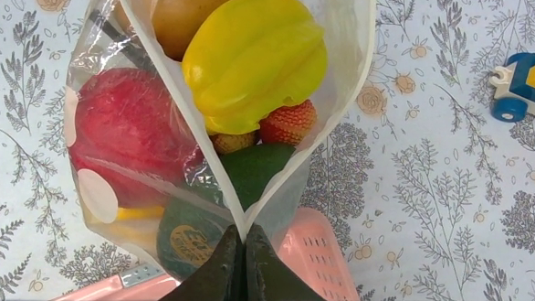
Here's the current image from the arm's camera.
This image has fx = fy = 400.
The true width of the food @ (x=285, y=127) is 1.8 centimetres.
At full length, the food @ (x=285, y=127) measures close to 2.8 centimetres.
By my estimate, the food @ (x=285, y=127) is 18.3 centimetres from the camera.
